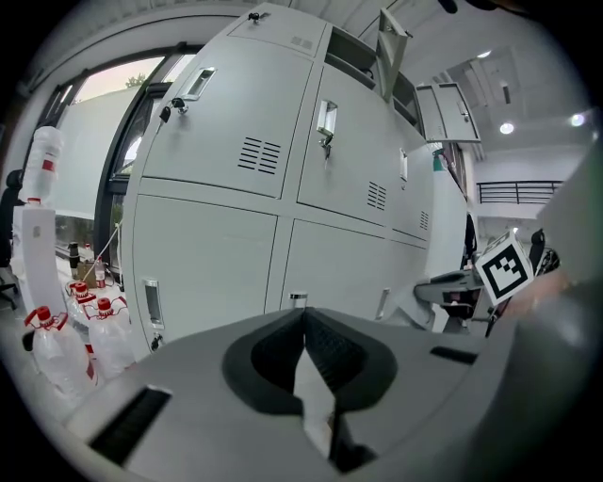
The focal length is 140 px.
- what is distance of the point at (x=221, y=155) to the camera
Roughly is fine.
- 205 mm
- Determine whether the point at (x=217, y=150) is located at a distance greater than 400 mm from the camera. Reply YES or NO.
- NO
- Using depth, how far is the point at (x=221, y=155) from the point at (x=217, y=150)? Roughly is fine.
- 14 mm
